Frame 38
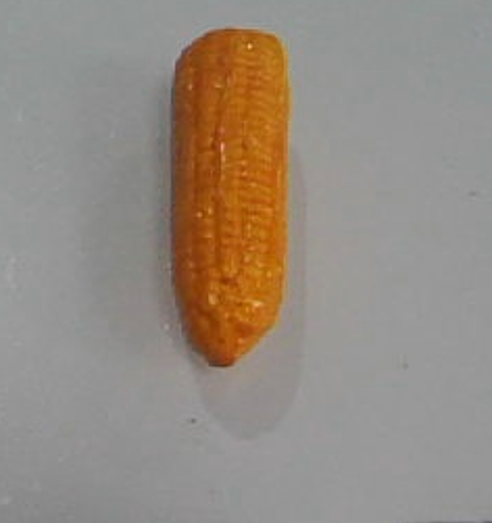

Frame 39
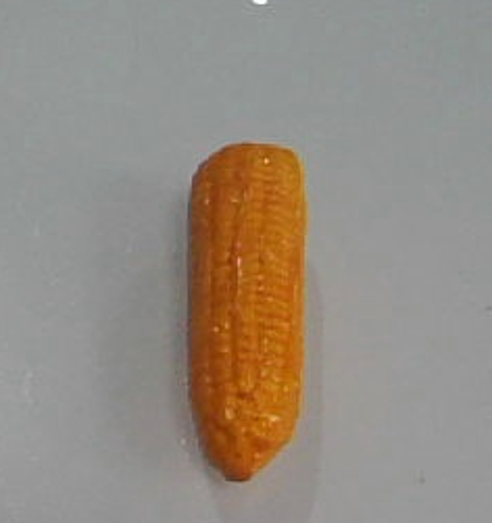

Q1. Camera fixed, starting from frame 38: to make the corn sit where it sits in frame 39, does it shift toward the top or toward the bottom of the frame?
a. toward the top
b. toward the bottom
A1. b.

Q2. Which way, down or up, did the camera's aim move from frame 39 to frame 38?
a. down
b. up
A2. a.

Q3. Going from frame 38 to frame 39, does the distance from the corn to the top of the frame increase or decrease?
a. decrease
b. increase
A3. b.

